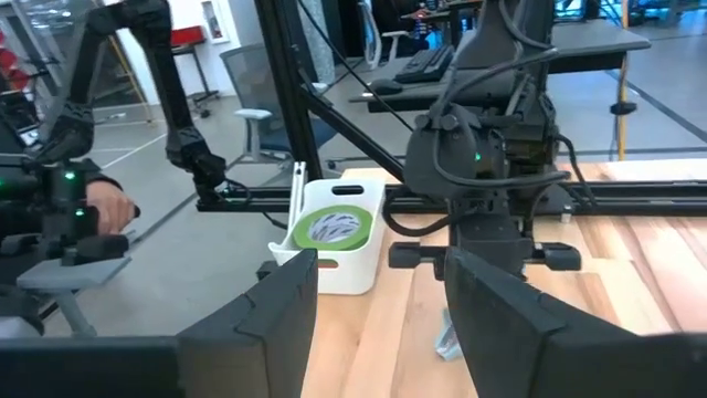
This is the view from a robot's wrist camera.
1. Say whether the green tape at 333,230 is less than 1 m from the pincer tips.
yes
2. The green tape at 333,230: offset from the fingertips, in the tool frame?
left by 0.038 m, down by 0.180 m and forward by 0.405 m
